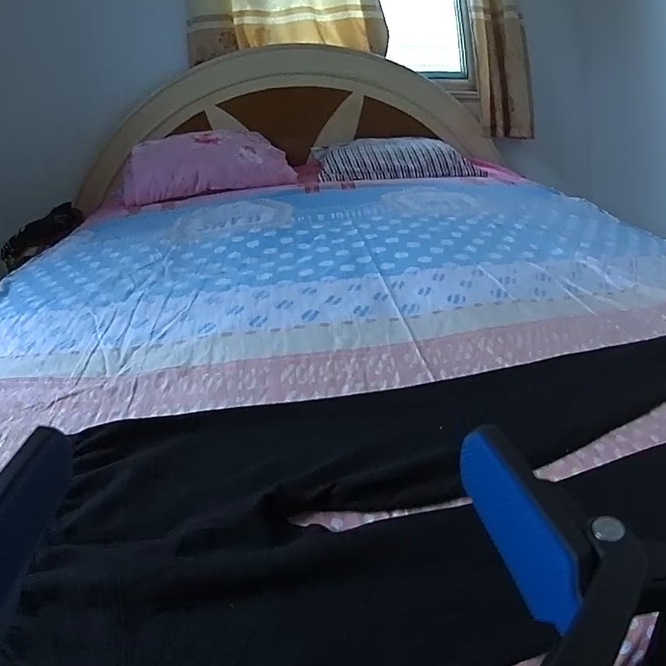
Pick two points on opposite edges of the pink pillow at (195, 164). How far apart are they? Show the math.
Real span ≈ 55.7 cm
Edges: (123, 175), (282, 152)
Apparent span = √((282 - 123)² + (175 - 152)²) = 161 px
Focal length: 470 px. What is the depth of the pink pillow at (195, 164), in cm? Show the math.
Depth = focal length · real span / apparent span = 470 · 55.7 / 161 = 162.6 cm
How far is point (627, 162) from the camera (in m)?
1.60
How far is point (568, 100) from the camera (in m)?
1.77
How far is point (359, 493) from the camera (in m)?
0.33
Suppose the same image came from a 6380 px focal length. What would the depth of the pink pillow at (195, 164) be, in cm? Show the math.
Depth = focal length · real span / apparent span = 6380 · 55.7 / 161 = 2207.2 cm
